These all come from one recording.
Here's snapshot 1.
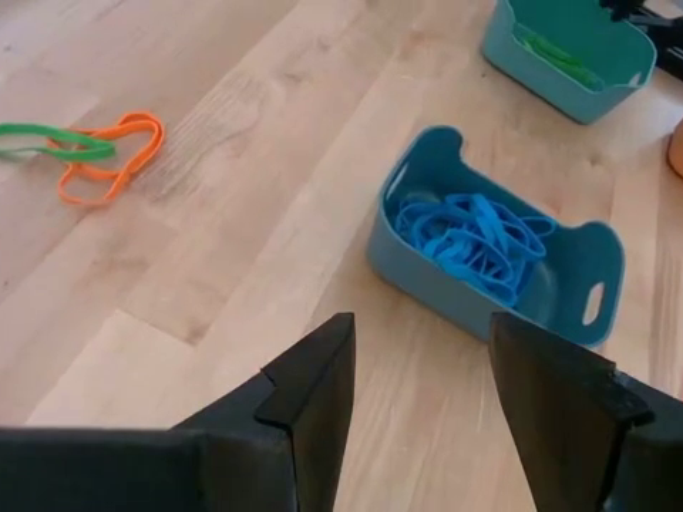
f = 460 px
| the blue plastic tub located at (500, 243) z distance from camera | 11.5in. |
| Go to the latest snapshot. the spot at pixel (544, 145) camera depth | 15.8in. |
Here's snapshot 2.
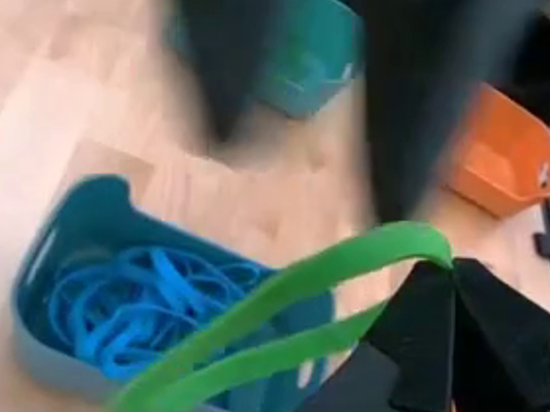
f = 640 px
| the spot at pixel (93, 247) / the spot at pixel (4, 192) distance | 2.3in. |
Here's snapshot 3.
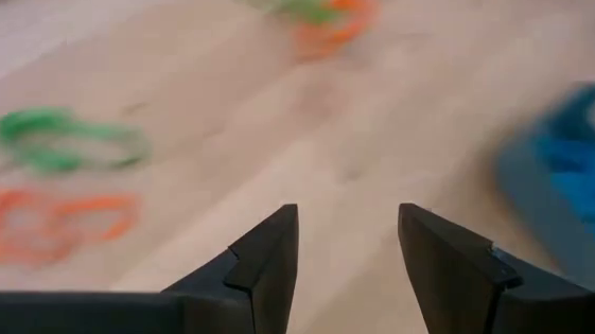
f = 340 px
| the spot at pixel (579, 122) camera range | 10.2in. |
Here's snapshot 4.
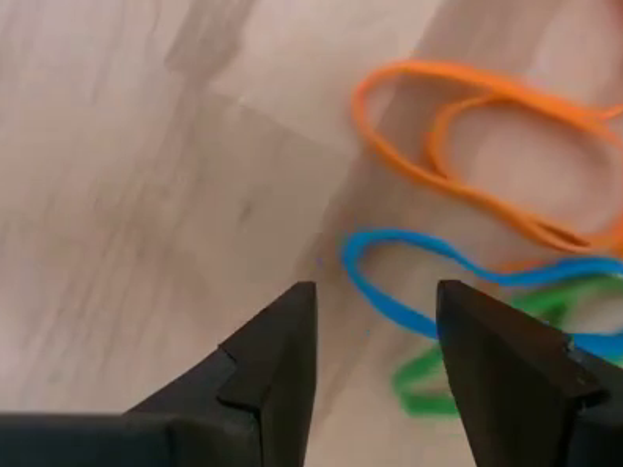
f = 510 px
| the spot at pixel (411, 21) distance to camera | 4.4in. |
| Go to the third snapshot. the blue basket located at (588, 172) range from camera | 9.5in. |
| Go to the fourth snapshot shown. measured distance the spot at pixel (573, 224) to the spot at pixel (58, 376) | 5.0in. |
